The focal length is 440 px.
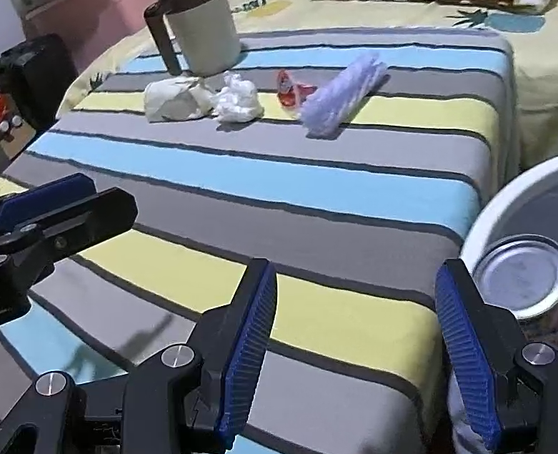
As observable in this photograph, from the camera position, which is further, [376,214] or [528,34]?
[528,34]

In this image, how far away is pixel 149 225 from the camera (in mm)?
358

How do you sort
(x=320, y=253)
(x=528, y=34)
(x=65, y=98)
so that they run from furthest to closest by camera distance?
(x=65, y=98)
(x=528, y=34)
(x=320, y=253)

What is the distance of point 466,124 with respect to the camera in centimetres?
32.3

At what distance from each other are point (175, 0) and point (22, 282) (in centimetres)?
44.0

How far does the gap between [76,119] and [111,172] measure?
0.21m

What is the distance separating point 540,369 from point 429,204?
221 millimetres

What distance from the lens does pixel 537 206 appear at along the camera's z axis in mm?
265

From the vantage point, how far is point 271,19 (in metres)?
0.82

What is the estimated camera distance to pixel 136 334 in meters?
0.28

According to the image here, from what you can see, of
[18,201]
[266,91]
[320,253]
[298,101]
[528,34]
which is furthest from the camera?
[528,34]

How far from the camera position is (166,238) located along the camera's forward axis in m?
0.34

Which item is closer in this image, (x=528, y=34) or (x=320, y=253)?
(x=320, y=253)

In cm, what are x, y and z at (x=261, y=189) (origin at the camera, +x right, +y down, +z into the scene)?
(-1.4, -2.9, 34.6)

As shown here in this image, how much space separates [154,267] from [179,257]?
2.1 cm

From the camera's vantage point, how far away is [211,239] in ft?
1.06

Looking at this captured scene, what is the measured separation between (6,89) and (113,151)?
1.07 metres

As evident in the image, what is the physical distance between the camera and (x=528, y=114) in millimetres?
510

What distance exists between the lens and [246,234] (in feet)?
1.04

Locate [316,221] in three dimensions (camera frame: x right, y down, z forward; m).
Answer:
(0.025, -0.003, 0.303)

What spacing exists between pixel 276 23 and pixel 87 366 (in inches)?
28.57

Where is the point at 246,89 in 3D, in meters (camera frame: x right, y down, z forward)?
(-0.033, -0.130, 0.409)

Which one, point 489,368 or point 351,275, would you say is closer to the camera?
point 489,368
